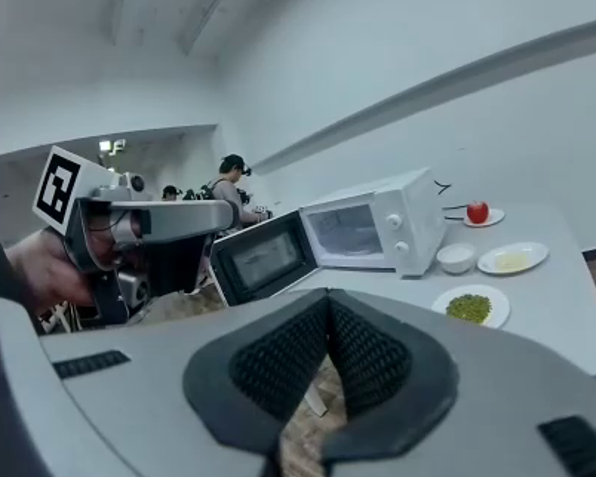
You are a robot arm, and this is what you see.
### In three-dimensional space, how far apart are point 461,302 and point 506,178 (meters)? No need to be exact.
That's roughly 1.29 m.

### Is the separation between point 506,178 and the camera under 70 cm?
No.

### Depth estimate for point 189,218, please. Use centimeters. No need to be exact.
Depth: 17 cm.

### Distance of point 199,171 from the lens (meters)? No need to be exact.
It's roughly 3.83 m from the lens.

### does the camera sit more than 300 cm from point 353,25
No.

